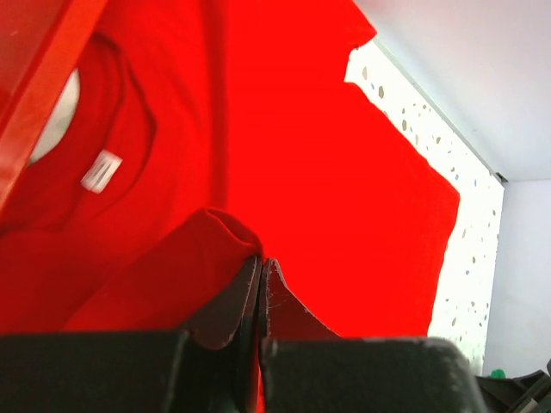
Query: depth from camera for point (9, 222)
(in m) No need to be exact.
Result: The depth is 0.20 m.
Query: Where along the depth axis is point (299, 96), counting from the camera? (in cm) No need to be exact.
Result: 36 cm or so.
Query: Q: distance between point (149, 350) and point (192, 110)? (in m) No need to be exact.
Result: Roughly 0.27 m.
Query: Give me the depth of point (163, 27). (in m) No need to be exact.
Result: Roughly 0.26 m.
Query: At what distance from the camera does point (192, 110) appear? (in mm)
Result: The depth is 280 mm.
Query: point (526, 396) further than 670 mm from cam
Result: no
